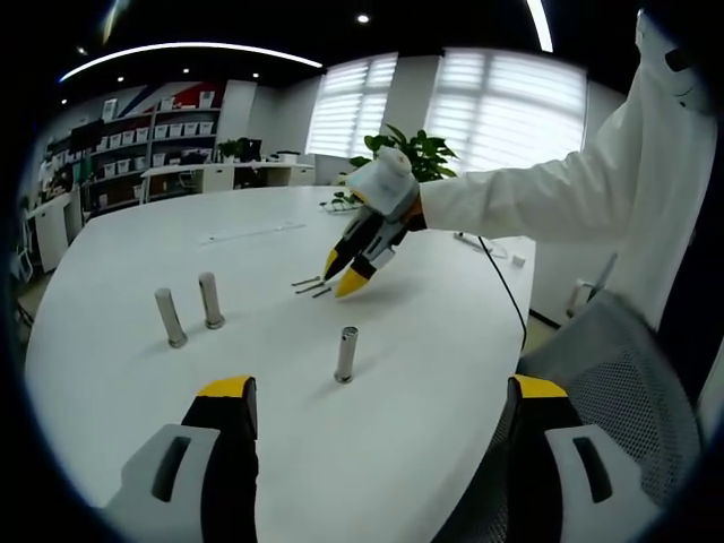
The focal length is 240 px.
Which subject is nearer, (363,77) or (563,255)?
(563,255)

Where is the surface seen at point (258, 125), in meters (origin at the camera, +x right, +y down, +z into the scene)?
(-2.653, -3.383, 4.089)

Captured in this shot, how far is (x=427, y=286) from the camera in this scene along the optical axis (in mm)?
444

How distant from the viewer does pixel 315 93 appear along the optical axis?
338.0 cm

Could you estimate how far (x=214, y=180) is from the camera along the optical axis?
214.2cm

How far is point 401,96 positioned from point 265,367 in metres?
3.218

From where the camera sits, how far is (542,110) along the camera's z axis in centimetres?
149.2

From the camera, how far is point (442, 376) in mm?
250

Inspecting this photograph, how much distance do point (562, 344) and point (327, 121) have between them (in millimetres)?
4271

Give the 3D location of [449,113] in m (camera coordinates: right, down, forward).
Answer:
(0.809, -1.800, 2.120)

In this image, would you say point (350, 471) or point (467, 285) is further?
point (467, 285)

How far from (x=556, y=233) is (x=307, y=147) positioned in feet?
14.531

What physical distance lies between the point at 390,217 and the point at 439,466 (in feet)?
0.916

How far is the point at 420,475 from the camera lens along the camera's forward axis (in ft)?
0.464

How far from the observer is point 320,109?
3386 mm

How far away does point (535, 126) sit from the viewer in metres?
1.605

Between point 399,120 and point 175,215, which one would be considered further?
point 399,120
